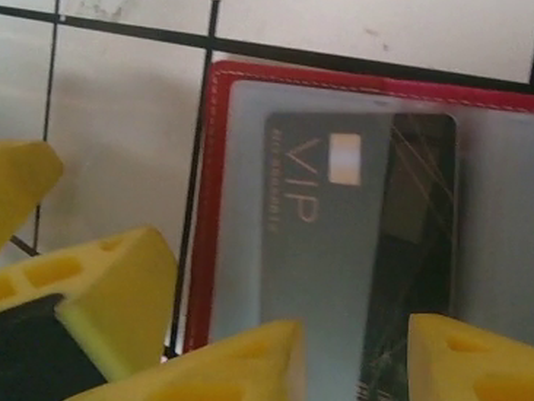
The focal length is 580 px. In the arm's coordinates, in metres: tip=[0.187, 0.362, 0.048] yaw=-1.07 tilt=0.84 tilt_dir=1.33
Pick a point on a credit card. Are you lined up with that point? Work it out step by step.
Credit card: at (375, 378)
Spot straight below the gripper: (446, 313)
Error right in the picture ≈ -0.017 m
Error up in the picture ≈ -0.016 m
Picture right, in the arm's axes = (cos(yaw), sin(yaw)) = (cos(-1.07), sin(-1.07)) = (0.480, -0.877)
Picture up, in the arm's axes = (-sin(yaw), cos(yaw)) = (0.877, 0.480)
Move = error right × picture right + error up × picture up = -0.017 × (0.480, -0.877) + (-0.016) × (0.877, 0.480) = (-0.022, 0.007) m
Goal = tip + move = (0.187, 0.362) + (-0.022, 0.007) = (0.165, 0.369) m
Length of the move = √((-0.022)² + 0.007²) = 0.023 m
Lined up (within 0.02 m)? 0.023 ≥ 0.02, so no
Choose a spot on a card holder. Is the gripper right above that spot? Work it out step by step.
Card holder: at (216, 217)
Spot straight below the gripper: (446, 313)
Error right in the picture ≈ -0.077 m
Error up in the picture ≈ 0.016 m
Picture right, in the arm's axes = (cos(yaw), sin(yaw)) = (cos(-1.07), sin(-1.07)) = (0.480, -0.877)
Picture up, in the arm's axes = (-sin(yaw), cos(yaw)) = (0.877, 0.480)
Move = error right × picture right + error up × picture up = -0.077 × (0.480, -0.877) + 0.016 × (0.877, 0.480) = (-0.023, 0.075) m
Goal = tip + move = (0.187, 0.362) + (-0.023, 0.075) = (0.164, 0.437) m
Length of the move = √((-0.023)² + 0.075²) = 0.078 m
Lined up (within 0.02 m)? 0.078 ≥ 0.02, so no
